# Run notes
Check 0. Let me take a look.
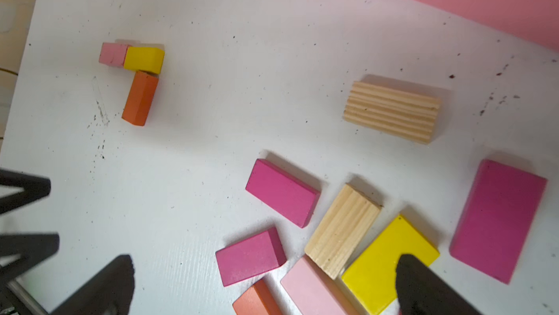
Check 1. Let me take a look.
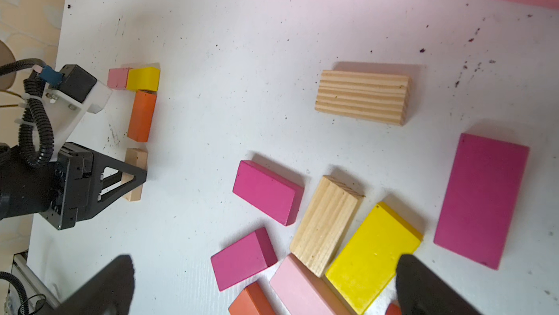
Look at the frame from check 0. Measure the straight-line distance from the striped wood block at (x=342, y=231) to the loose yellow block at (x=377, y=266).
Straight line: 3.0 centimetres.

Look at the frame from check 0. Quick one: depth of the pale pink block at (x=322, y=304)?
19.4 centimetres.

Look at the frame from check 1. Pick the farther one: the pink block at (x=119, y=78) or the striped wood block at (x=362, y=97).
It would be the pink block.

